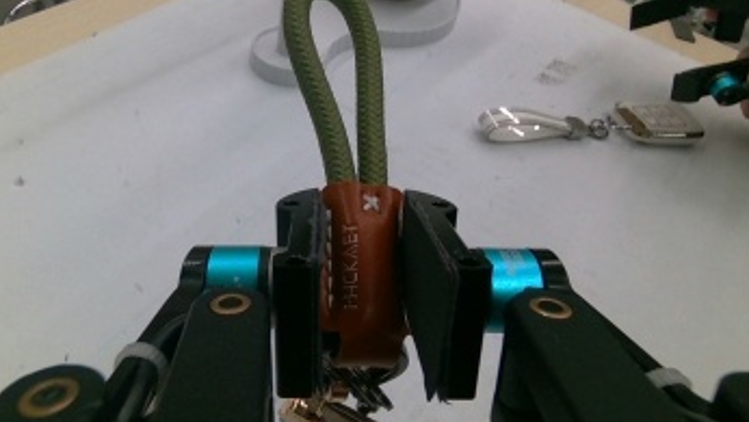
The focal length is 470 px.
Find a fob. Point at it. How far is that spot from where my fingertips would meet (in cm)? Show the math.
Where the fingertips would meet: pixel (356, 239), depth ≈ 11.4 cm
Fob: pixel (659, 124), depth ≈ 36.2 cm
Forward = object depth - fingertip depth = 36.2 - 11.4 = 24.8 cm
Right of the fingertips ≈ 25.7 cm
Down from the fingertips ≈ -7.2 cm
Total distance = √(forward² + right² + down²) = √(24.8² + 25.7² + (-7.2)²) = 36.4 cm
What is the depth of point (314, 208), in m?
0.097
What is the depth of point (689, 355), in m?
0.258
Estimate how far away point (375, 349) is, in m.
0.094
